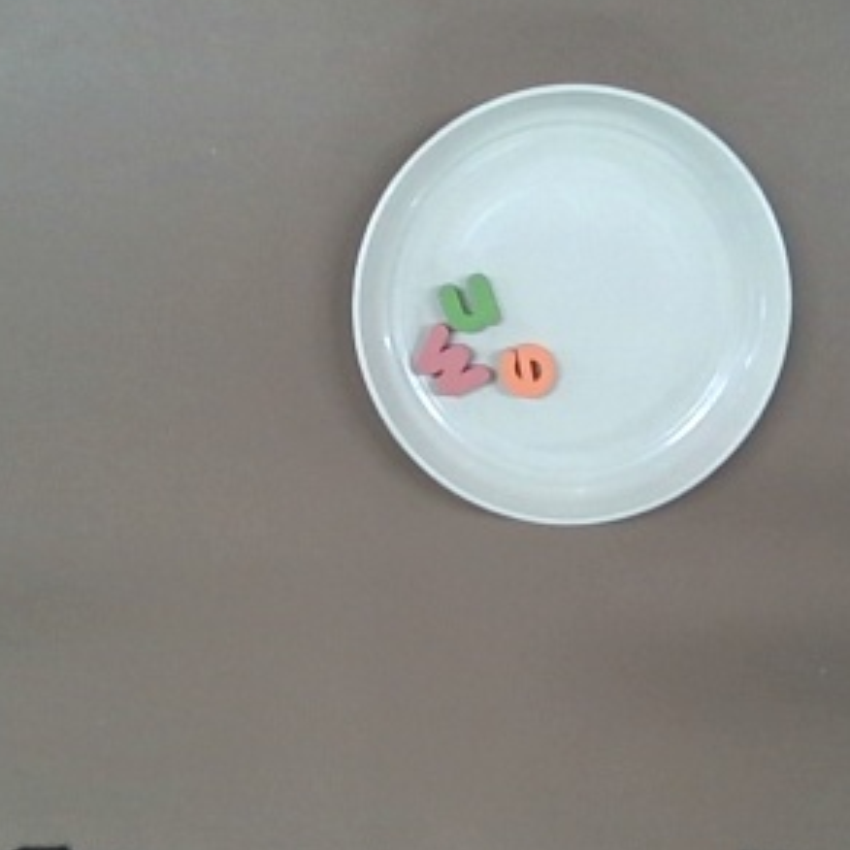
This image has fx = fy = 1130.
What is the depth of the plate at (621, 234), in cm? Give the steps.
Actual span: about 19.9 cm
Edge pixels: (572, 85), (572, 522)
Span in the image = 522 - 85 = 437 px
Depth = focal length * actual span / span in the image = 1130 * 19.9 / 437 = 51.5 cm
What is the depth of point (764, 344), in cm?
51.7
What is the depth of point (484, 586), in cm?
56.8
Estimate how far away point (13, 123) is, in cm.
51.7
